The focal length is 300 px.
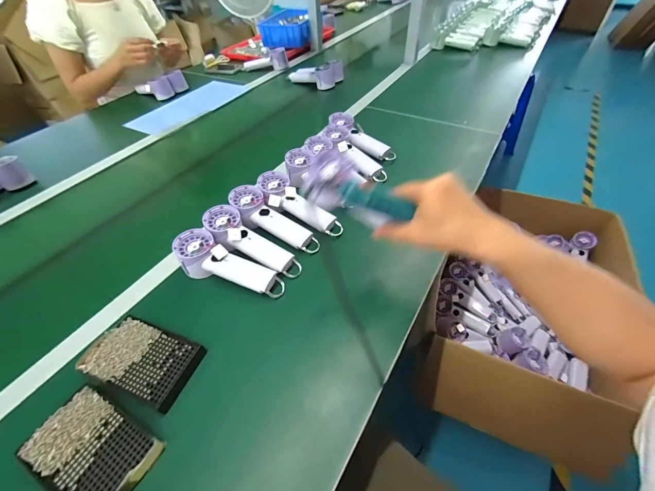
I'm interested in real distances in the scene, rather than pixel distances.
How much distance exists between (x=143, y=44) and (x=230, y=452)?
1.240 m

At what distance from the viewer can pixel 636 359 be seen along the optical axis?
0.999 feet

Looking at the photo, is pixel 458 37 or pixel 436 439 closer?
pixel 436 439

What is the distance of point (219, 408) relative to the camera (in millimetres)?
455

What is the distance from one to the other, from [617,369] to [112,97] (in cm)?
164.2

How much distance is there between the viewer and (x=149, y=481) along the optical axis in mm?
349

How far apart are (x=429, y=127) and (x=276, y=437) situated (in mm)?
870

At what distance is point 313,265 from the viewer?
59.1 cm

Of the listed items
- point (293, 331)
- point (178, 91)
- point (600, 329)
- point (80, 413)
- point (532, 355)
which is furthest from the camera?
point (178, 91)

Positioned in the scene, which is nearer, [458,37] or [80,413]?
[80,413]

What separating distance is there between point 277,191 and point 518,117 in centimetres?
212.8

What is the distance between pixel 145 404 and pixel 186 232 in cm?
25.8

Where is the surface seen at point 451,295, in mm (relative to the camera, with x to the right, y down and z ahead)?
(426, 171, 1022)

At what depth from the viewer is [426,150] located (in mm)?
947

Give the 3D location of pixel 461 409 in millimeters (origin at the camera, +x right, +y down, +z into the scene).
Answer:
(355, 437, 790)

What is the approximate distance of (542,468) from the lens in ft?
2.819

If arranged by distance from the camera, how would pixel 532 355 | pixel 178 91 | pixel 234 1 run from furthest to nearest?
pixel 234 1, pixel 178 91, pixel 532 355

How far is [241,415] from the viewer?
0.471 metres

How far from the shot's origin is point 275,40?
1.319m

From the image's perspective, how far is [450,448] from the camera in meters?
0.966

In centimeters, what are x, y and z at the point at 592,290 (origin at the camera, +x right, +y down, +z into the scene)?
(27.6, 4.6, 31.0)

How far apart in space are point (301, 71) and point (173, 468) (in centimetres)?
118.4
